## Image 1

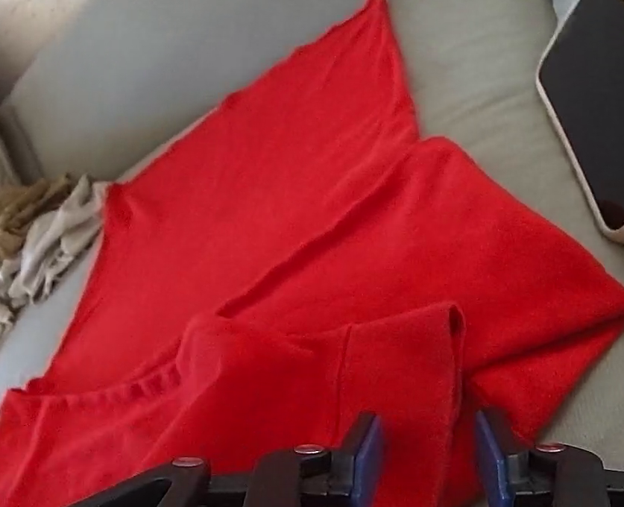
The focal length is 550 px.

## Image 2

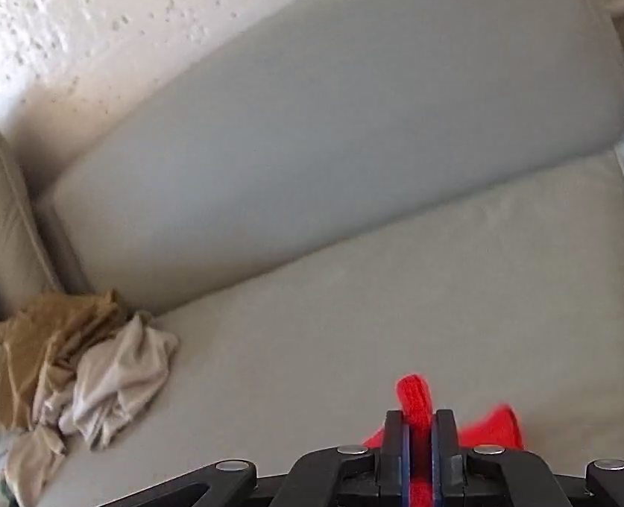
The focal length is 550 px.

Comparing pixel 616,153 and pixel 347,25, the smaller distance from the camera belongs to pixel 616,153.
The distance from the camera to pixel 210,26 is 28 inches.
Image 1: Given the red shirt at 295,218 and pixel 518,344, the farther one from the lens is the red shirt at 295,218.
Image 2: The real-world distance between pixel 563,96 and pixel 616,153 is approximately 3 inches.
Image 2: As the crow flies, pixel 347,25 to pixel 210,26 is 10 inches.
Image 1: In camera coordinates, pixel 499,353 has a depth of 6 inches.
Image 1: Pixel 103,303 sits 19 inches from the camera.
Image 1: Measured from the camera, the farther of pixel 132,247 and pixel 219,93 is pixel 219,93.
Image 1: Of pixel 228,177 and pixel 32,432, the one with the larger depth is pixel 228,177.
